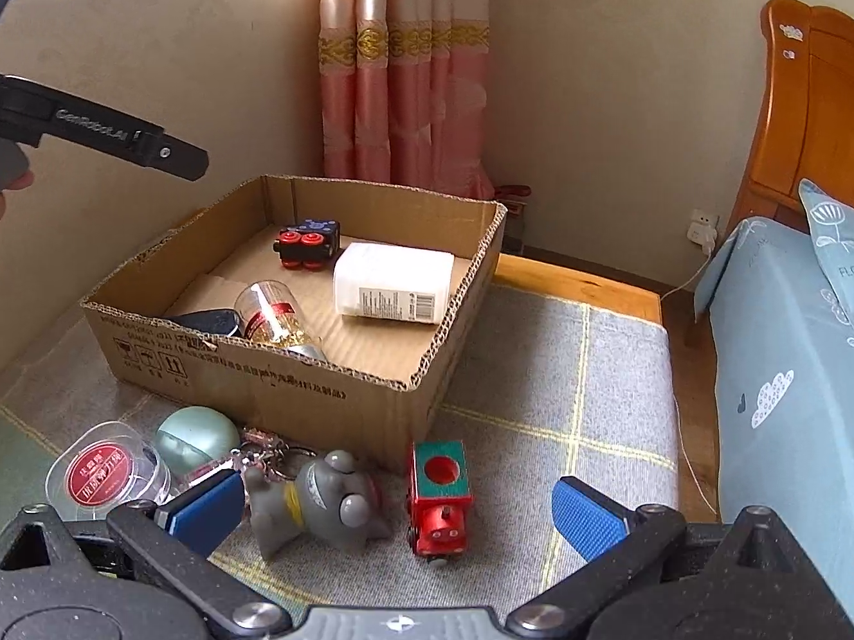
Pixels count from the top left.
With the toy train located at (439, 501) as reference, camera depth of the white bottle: farther.
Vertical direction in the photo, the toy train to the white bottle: up.
